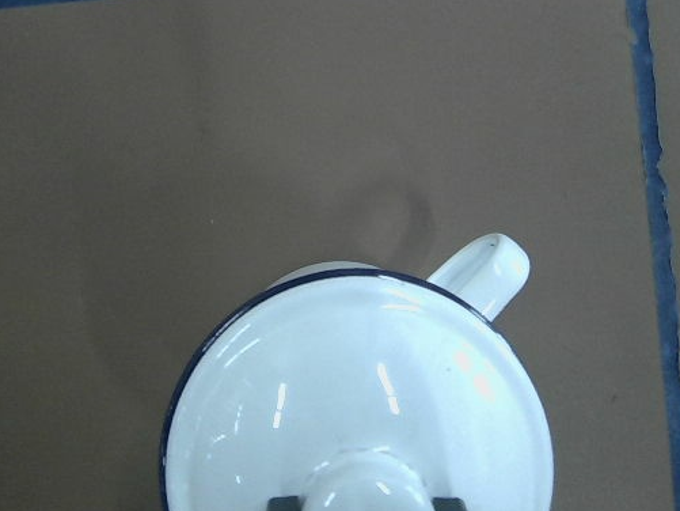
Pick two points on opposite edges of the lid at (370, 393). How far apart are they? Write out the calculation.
True span ≈ 10.0 cm
Edge pixels: (175, 393), (535, 393)
Span in the image = 535 - 175 = 360 px
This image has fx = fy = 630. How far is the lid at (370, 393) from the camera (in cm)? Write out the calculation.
Distance from the camera = focal length × true span / span in the image = 630 × 10.0 / 360 = 17.5 cm
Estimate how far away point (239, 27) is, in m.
0.277
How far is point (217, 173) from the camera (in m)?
0.276
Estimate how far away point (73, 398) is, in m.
0.273
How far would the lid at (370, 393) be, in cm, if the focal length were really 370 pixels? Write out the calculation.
Distance from the camera = focal length × true span / span in the image = 370 × 10.0 / 360 = 10.3 cm
